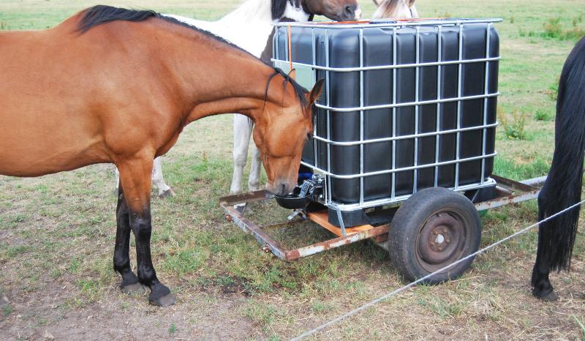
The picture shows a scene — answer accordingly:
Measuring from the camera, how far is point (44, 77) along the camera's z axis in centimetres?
295

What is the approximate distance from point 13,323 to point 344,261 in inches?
85.2

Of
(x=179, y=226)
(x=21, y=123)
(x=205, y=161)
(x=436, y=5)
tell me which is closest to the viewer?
(x=21, y=123)

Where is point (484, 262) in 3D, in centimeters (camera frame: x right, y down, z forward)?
(137, 66, 384)

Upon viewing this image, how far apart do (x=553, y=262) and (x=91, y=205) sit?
4.00 metres

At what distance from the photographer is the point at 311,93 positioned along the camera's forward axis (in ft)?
10.3

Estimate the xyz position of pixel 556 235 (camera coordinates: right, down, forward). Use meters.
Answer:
(1.58, 0.39, 3.22)

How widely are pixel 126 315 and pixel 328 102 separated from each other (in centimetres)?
181

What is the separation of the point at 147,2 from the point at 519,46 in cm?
2004

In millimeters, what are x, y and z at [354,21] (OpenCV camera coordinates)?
(440, -1060, 3822)

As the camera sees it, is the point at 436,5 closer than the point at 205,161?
No

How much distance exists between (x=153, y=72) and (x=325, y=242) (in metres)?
1.46

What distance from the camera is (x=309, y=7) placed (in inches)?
204

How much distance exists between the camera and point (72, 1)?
30.5 m

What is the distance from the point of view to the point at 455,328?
303 cm

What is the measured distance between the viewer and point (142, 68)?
10.1 feet

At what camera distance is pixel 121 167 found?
3188 mm

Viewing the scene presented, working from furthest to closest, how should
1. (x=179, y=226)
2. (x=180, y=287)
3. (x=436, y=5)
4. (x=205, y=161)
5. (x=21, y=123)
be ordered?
(x=436, y=5)
(x=205, y=161)
(x=179, y=226)
(x=180, y=287)
(x=21, y=123)

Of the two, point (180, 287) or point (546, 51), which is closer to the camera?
point (180, 287)

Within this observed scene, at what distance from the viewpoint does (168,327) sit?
3131 millimetres

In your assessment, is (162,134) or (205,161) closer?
(162,134)

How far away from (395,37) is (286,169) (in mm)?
1050

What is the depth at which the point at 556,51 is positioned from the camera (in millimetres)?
14234
